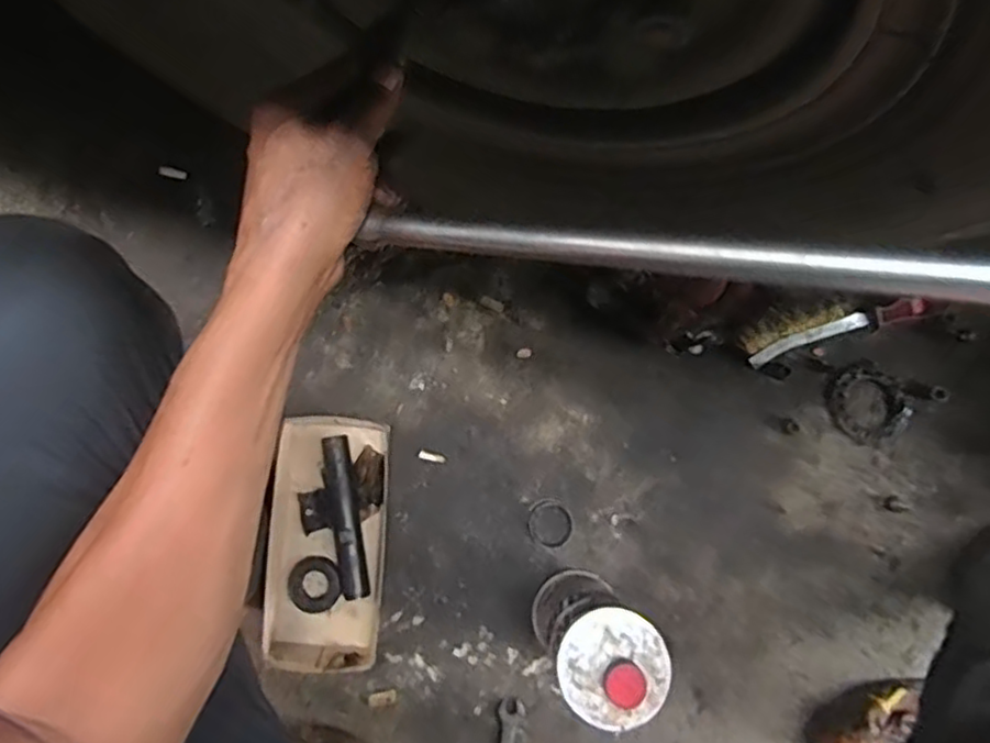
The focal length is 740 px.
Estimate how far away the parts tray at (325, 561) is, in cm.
72.9
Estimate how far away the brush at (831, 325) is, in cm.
78.7
